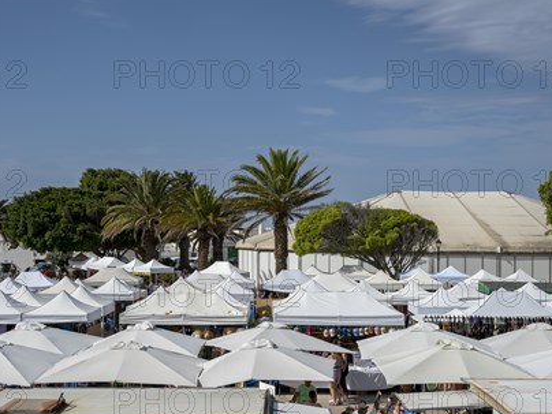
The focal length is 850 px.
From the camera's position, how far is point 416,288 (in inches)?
1093

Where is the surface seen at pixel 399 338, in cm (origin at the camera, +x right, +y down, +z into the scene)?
(238, 253, 1639)

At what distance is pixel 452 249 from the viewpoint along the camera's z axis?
59378 millimetres

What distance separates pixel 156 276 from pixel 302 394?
34940mm

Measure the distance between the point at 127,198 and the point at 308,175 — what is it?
1985 centimetres

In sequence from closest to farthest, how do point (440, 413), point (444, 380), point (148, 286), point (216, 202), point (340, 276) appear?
point (444, 380) → point (440, 413) → point (340, 276) → point (148, 286) → point (216, 202)

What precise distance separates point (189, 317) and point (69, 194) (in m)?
53.5

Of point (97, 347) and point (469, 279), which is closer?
point (97, 347)

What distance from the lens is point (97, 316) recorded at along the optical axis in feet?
73.6

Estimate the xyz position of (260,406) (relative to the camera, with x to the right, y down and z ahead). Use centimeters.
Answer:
(-17, 216, 915)

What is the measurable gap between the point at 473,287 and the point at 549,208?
1943cm

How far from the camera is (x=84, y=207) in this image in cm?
7032

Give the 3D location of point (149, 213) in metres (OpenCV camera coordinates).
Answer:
(-8.56, 0.46, 57.21)

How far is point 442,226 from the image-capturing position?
6385cm

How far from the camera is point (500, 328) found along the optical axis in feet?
90.0

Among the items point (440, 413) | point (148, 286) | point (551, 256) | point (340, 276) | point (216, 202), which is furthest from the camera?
point (551, 256)

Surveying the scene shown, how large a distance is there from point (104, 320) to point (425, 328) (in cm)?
1457

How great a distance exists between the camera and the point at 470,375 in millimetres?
13279

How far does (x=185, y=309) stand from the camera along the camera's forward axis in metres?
20.9

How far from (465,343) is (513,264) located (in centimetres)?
4691

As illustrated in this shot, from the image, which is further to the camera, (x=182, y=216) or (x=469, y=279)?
(x=182, y=216)

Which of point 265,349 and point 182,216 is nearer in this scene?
point 265,349

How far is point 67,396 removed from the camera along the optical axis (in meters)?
9.80
